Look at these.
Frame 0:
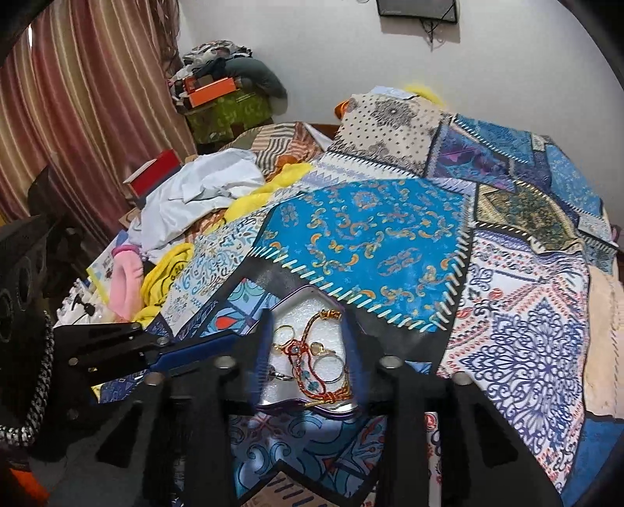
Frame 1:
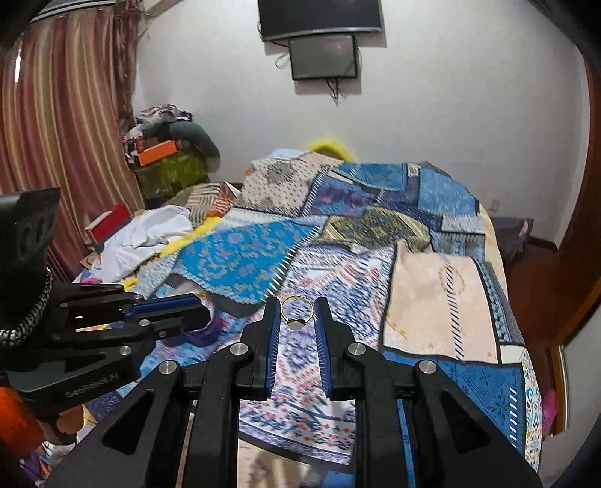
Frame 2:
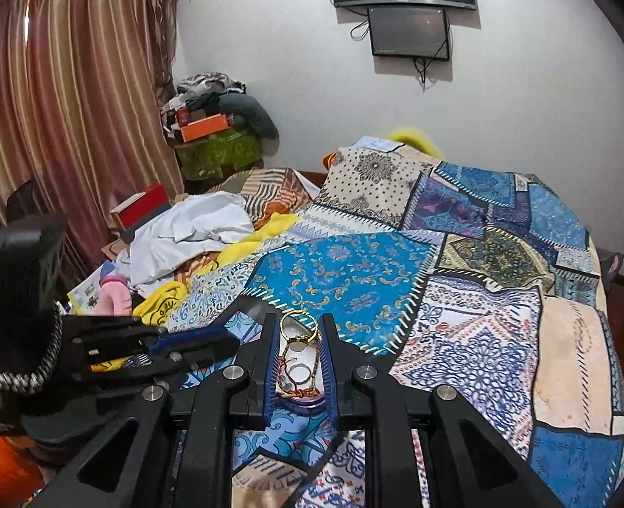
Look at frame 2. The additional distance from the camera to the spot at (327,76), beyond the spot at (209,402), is 120 cm.
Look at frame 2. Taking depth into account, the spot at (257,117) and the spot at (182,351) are 163 cm apart.
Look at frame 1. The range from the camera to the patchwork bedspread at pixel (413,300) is 28 cm.
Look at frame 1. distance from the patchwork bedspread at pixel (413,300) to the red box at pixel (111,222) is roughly 137 cm
